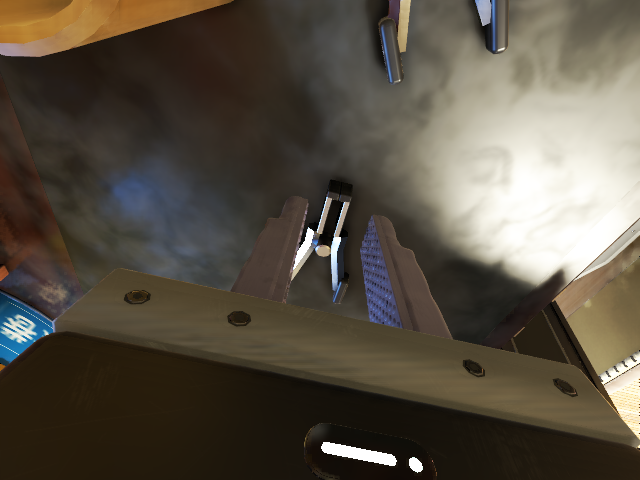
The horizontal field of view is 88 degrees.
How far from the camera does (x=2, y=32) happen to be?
0.245ft

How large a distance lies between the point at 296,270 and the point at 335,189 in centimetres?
8.4

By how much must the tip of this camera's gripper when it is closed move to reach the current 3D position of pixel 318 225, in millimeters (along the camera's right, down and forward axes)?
(-9, -2, 48)

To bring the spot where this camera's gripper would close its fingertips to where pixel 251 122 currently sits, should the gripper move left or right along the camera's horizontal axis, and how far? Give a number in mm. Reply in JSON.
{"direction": "left", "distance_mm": 51}

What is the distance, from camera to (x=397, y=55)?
0.163 meters

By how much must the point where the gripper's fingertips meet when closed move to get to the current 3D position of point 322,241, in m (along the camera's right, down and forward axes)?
(-0.007, 0.009, 0.061)

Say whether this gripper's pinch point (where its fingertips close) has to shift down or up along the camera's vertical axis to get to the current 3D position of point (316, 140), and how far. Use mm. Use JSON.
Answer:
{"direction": "up", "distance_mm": 55}

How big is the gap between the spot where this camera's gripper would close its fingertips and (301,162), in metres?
0.059

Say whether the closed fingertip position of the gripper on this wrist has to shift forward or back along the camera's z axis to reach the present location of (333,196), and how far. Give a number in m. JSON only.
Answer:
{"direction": "forward", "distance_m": 0.030}

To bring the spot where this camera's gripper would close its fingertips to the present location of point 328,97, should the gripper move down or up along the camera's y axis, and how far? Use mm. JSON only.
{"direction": "up", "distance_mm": 74}

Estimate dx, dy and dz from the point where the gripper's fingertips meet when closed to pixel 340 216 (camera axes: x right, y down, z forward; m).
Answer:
(0.005, -0.008, 0.040)

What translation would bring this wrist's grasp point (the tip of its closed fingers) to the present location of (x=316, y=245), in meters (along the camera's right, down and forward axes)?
(-0.011, 0.012, 0.063)

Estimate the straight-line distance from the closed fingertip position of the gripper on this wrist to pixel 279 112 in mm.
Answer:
78

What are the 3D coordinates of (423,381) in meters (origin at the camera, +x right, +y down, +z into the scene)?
(0.020, 0.027, 0.064)

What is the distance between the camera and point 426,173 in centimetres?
21.6

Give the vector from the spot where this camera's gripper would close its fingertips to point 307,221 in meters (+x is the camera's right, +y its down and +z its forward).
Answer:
(-0.018, -0.006, 0.065)

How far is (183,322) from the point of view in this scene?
64mm

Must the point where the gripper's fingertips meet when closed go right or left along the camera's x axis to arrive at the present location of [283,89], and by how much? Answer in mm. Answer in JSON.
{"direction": "left", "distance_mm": 29}
